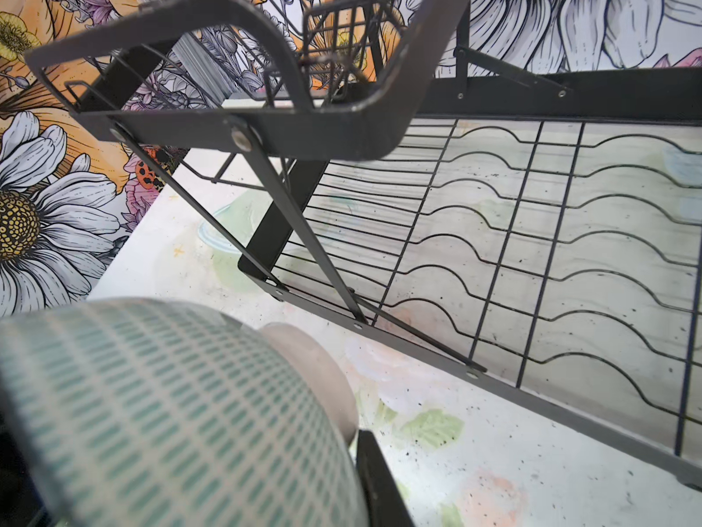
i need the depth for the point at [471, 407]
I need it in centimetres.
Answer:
Looks like 25.5 cm.
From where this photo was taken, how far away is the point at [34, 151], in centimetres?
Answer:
Depth: 44.8 cm.
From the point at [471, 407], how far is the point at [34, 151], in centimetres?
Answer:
About 70.1 cm.
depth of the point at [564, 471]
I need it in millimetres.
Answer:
Its depth is about 220 mm.
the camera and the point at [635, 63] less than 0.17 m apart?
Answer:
no
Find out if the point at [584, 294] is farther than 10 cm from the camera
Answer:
yes
